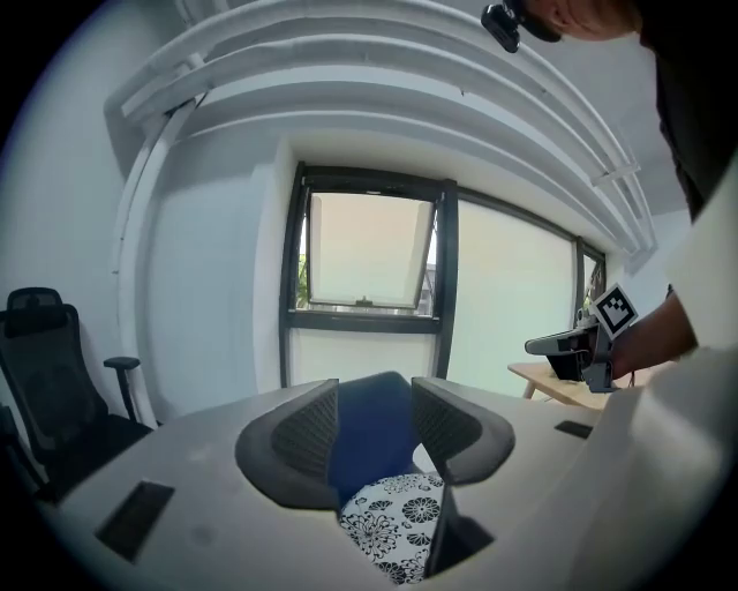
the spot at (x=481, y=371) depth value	1037 mm.
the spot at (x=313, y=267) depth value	1097 mm.
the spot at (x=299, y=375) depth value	939 mm.
